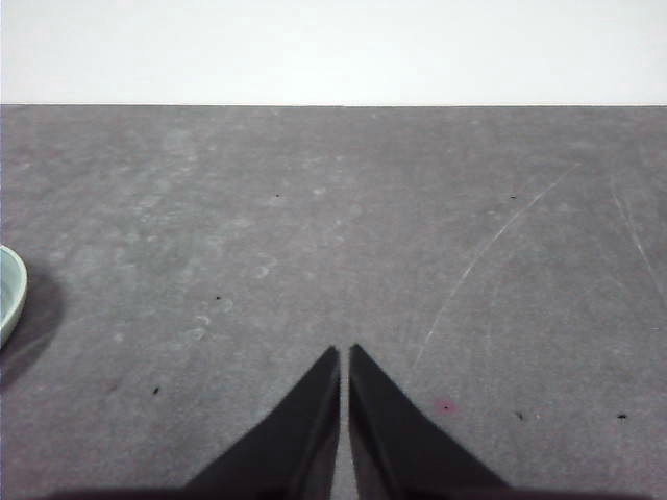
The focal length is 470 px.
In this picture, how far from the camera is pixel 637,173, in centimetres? Depth: 48.6cm.
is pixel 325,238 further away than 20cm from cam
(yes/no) Yes
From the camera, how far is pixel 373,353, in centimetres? The depth is 28.2cm.
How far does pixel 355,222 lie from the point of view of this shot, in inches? About 16.2in from the camera.
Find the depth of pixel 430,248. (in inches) That's 14.8in.
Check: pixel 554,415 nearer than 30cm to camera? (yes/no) Yes
